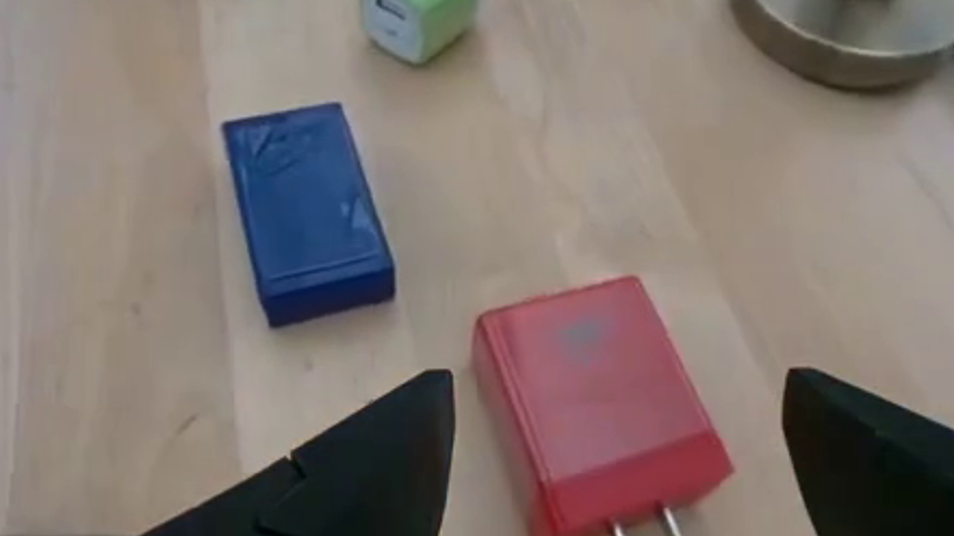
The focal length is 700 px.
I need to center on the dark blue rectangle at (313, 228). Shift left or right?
left
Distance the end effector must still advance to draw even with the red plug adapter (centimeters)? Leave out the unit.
3.1
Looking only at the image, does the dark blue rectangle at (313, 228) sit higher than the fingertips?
Yes
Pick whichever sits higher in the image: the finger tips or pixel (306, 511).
The finger tips
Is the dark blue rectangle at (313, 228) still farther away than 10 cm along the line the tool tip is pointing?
No
